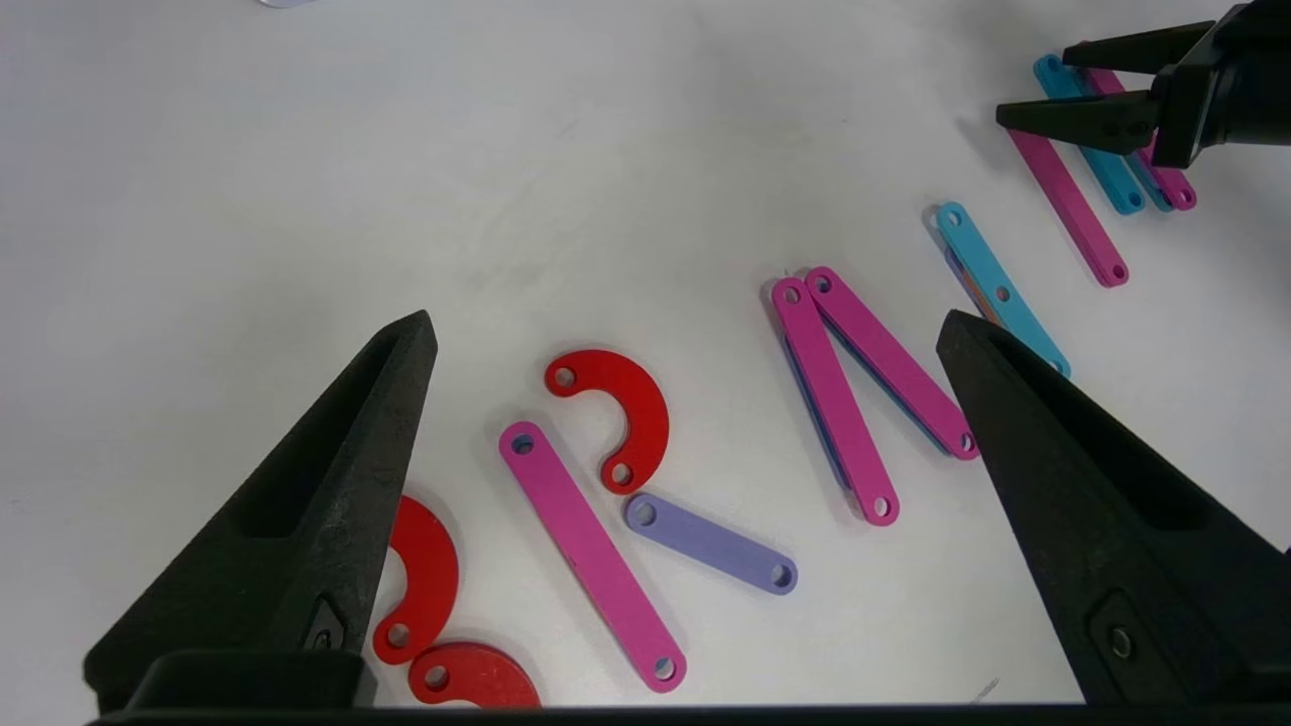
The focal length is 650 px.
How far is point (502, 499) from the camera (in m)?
0.280
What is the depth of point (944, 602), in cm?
32.1
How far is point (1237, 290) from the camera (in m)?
0.418
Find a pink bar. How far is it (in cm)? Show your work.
Location: (598, 566)
Edge pixels: (510, 427), (675, 687)
Size in the image = √((675 - 510)² + (687 - 427)²) = 308 px
Physical size ≈ 12.9 cm
Distance = focal length · physical size / size in the image = 650 · 12.9 / 308 = 27.2 cm
